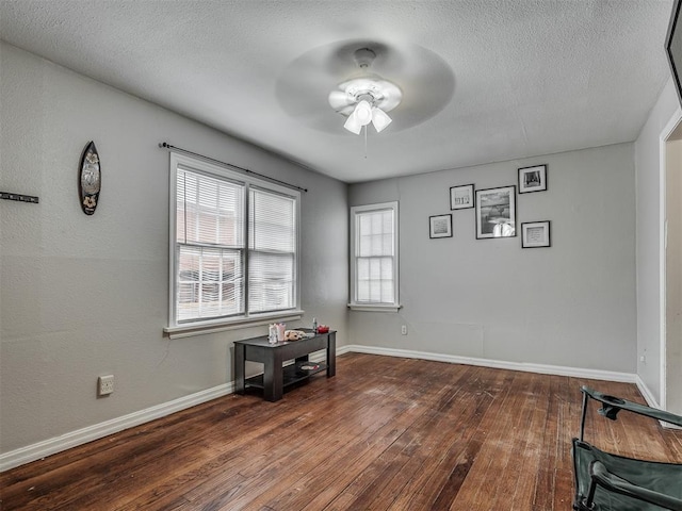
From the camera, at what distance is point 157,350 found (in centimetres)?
318

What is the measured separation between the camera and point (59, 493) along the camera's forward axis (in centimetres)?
205

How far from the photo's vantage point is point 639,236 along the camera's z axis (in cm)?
394

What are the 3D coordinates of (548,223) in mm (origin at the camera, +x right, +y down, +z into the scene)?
(2460, -386, 4547)

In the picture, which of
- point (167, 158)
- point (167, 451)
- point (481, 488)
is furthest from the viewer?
point (167, 158)

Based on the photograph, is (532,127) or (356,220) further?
(356,220)

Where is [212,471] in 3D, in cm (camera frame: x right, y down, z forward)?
(-77, 129, 229)

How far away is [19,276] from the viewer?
94.7 inches

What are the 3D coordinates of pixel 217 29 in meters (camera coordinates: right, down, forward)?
(-0.73, -1.33, 2.26)

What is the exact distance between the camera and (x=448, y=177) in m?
5.24

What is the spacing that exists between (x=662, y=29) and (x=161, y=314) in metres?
3.96

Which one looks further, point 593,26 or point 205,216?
point 205,216

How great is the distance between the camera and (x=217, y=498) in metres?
2.01

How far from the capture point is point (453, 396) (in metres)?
3.66

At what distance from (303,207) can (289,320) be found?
1.48m

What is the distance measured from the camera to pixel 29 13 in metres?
2.10

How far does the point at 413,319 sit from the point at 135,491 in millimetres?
4003

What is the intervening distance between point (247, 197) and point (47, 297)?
2047mm

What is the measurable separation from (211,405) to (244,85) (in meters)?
2.73

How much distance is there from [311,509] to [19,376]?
198 cm

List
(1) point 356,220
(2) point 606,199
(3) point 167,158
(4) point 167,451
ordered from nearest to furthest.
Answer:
1. (4) point 167,451
2. (3) point 167,158
3. (2) point 606,199
4. (1) point 356,220

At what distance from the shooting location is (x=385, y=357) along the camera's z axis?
5.43 meters

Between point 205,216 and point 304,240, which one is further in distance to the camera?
point 304,240
